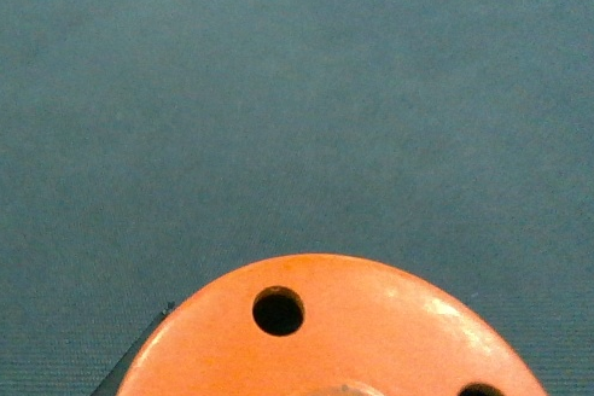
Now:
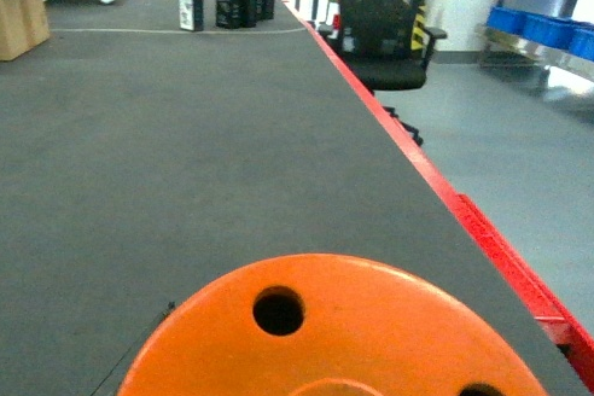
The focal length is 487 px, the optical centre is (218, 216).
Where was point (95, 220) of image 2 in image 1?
[189, 148]
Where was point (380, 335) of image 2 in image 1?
moved
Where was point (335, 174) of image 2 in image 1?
[566, 51]
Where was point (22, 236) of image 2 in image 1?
[67, 183]
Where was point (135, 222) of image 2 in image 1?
[260, 152]
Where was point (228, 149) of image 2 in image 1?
[368, 12]
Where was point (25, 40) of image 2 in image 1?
out of view
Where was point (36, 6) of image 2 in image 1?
out of view
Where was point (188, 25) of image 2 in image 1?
out of view
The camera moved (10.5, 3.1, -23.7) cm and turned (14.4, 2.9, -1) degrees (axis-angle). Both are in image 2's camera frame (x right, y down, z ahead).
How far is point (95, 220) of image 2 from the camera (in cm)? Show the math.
Same point in image 1: (189, 148)
Lens distortion: small
Without the rotation = (189, 148) rotated by (-14.4, -2.9, 1) degrees = (164, 270)
Shift in x = 164 - 95 = 69 px
Pixels from centre = 164 - 218 = -54 px
Depth = (focal length * move right - pixels from centre * move ahead) / shift = (487 * 10.5 - (-54) * (-23.7)) / 69 = (5113.5 - 1279.8) / 69 = 3833.7 / 69 = 55.6 cm
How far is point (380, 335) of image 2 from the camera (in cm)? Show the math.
Same point in image 1: it moved, so can't triangulate
Depth by eye ≈ 7.6 cm
